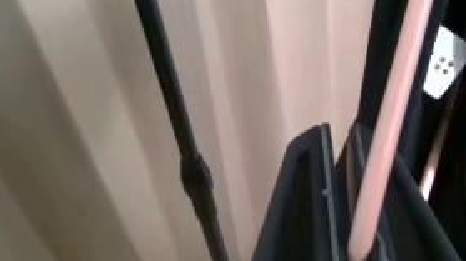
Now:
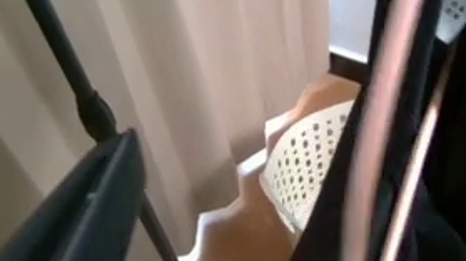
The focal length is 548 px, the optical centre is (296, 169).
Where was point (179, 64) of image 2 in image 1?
[269, 122]
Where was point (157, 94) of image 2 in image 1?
[244, 148]
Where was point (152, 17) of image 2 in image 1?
[252, 77]
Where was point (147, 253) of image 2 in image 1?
out of view
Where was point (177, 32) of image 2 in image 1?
[272, 92]
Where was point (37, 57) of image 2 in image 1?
[143, 106]
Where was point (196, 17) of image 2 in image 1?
[291, 79]
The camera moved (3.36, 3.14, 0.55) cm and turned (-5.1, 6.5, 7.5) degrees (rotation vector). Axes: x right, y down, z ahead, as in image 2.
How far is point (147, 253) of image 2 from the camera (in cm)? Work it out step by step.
Same point in image 1: out of view, so can't triangulate
Depth by eye ≈ 131.1 cm
